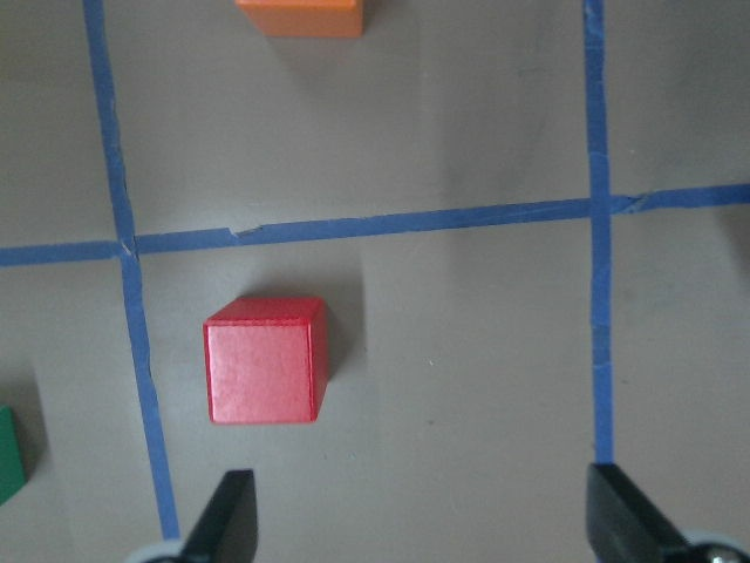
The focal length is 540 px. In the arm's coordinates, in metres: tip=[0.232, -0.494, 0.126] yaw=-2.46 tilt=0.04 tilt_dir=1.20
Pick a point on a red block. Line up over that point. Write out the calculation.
Red block: pixel (264, 371)
Going straight down, the gripper lands at: (409, 363)
Gap right in the picture ≈ -0.064 m
Gap up in the picture ≈ 0.011 m
Picture right, in the arm's axes = (cos(yaw), sin(yaw)) = (cos(-2.46), sin(-2.46)) = (-0.777, -0.630)
Picture up, in the arm's axes = (-sin(yaw), cos(yaw)) = (0.630, -0.777)
Move = gap right * picture right + gap up * picture up = -0.064 * (-0.777, -0.630) + 0.011 * (0.630, -0.777) = (0.057, 0.032) m
New position = tip + move = (0.232, -0.494) + (0.057, 0.032) = (0.289, -0.462) m
Distance to move = sqrt(0.057^2 + 0.032^2) = 0.065 m
Already lined up (within 0.02 m)? 0.065 >= 0.02, so no
